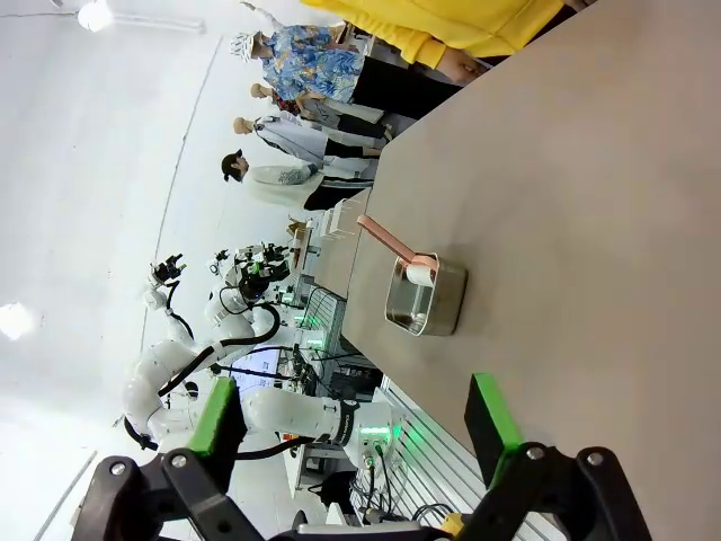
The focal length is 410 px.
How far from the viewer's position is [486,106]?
2.109ft

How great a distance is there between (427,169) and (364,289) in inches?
15.43

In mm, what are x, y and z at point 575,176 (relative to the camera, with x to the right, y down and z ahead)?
(240, -115, 408)

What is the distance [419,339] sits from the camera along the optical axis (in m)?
0.711

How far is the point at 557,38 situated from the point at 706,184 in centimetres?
34.5

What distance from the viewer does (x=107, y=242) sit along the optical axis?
14.083 feet

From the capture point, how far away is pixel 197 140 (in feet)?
14.687

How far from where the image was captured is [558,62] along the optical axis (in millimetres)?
457

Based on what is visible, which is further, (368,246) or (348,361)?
(348,361)

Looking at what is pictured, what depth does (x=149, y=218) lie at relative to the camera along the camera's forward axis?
4.431 m

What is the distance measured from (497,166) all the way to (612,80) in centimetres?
23.6

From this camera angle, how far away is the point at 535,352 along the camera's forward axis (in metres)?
0.418

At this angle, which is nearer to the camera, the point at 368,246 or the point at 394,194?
the point at 394,194

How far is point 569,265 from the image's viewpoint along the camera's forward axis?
0.396 m

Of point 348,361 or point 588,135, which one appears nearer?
point 588,135

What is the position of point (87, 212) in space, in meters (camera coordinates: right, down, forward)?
(-3.314, -0.803, 4.137)

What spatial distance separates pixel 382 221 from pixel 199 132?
4.259 metres
